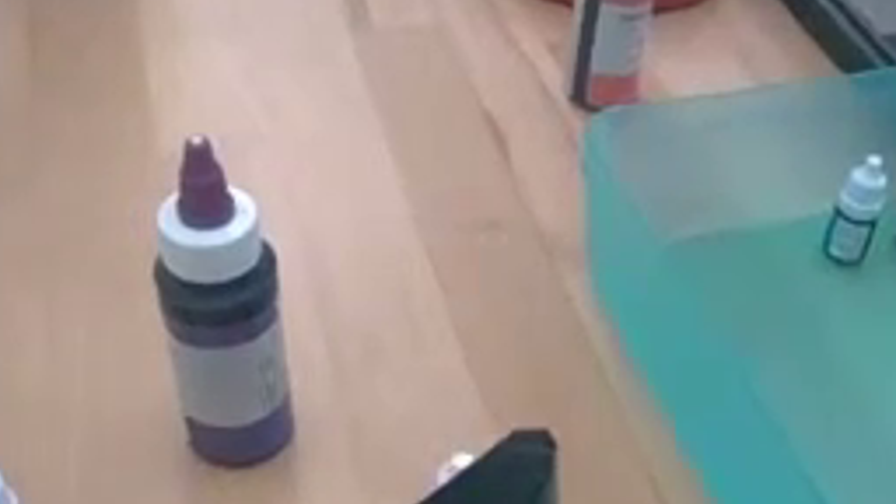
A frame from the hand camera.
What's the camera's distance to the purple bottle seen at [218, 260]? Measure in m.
0.315 m
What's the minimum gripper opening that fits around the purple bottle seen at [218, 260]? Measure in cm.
3.2 cm
